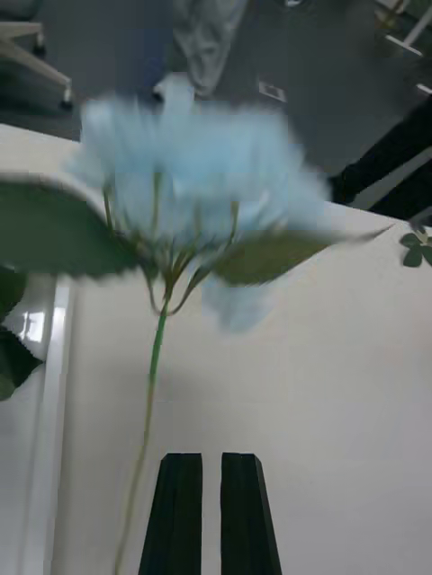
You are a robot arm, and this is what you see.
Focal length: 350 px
What's the camera depth reading for point (294, 334)? [centimeters] 46.2
From the camera, how far is point (415, 432)? [centimeters] 45.7
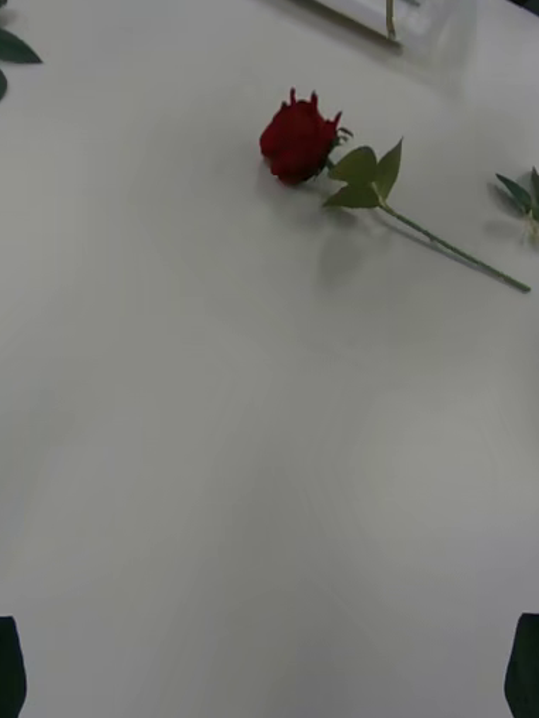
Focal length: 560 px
What's the camera depth reading for point (132, 362)? [centimeters] 39.3
From the camera, how far is point (263, 441)? [centimeters] 39.4
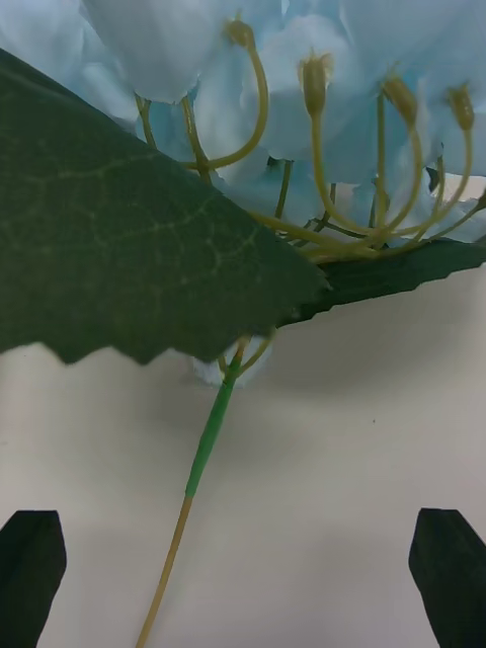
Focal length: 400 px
What's the camera depth reading for point (71, 629)? [centimeters] 15.3
From the camera, how far is point (65, 388)? [centimeters] 15.8
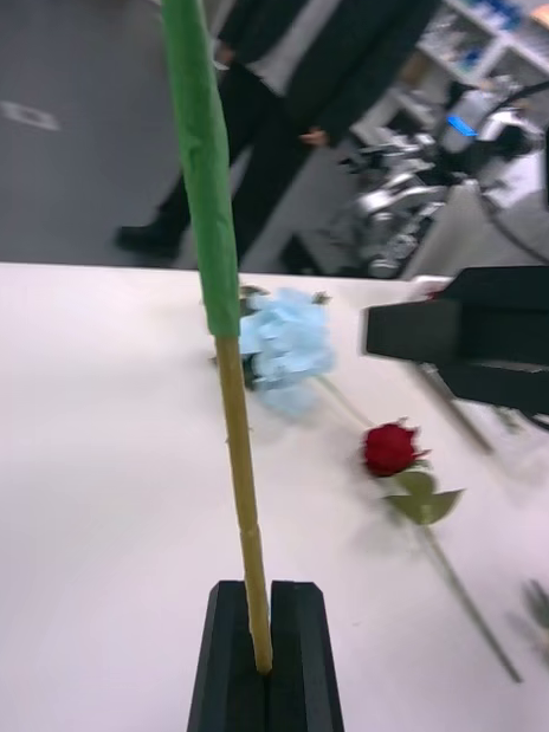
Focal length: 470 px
What's the camera depth reading for point (86, 574)? [centimeters] 33.3
From the camera, how far is point (141, 466)? [centimeters] 41.6
